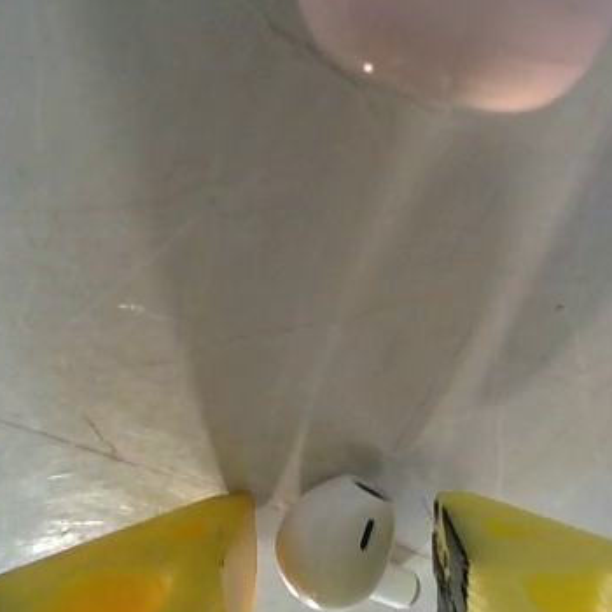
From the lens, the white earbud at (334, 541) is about 0.086 m away.
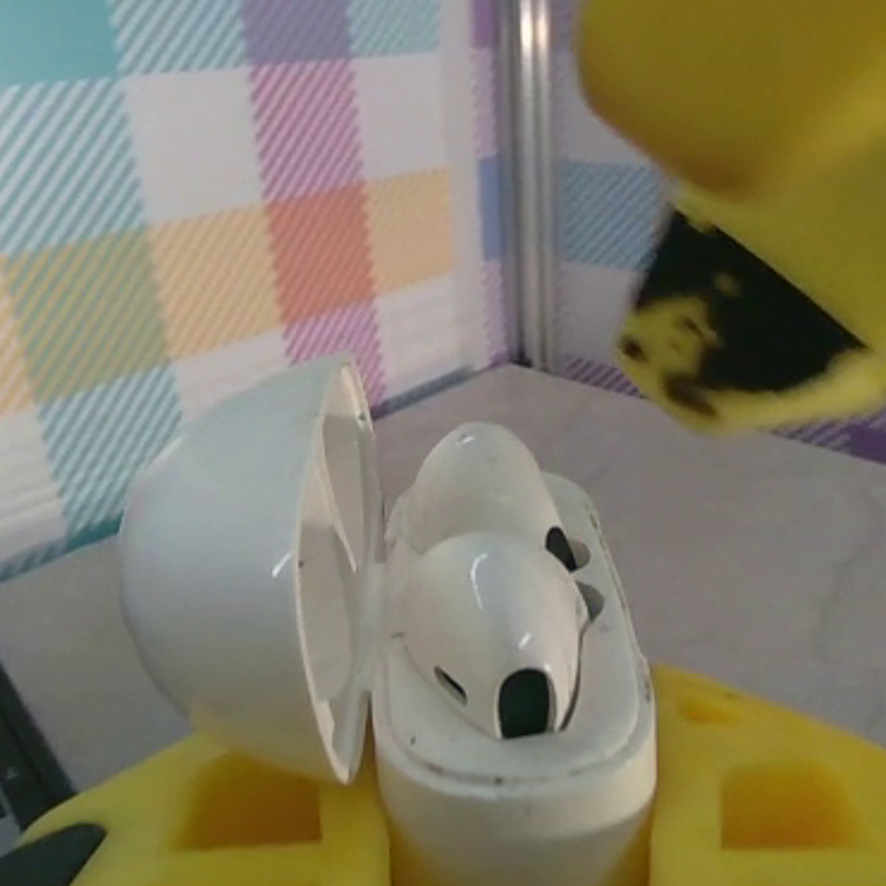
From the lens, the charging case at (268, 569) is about 0.056 m away.
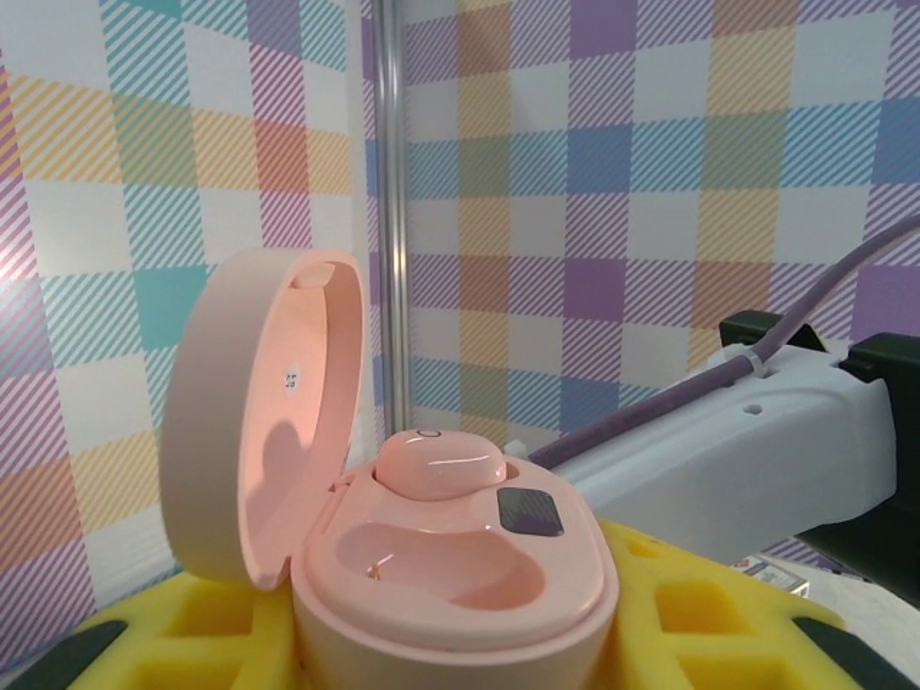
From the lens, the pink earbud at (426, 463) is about 0.085 m away.
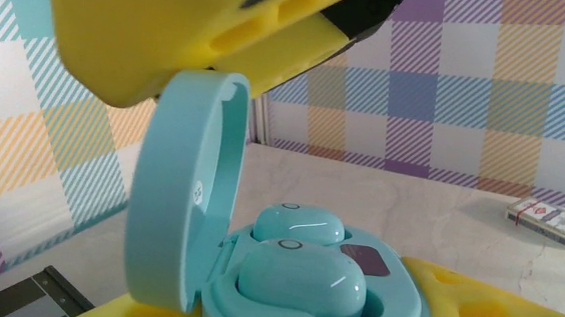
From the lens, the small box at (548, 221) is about 0.503 m away.
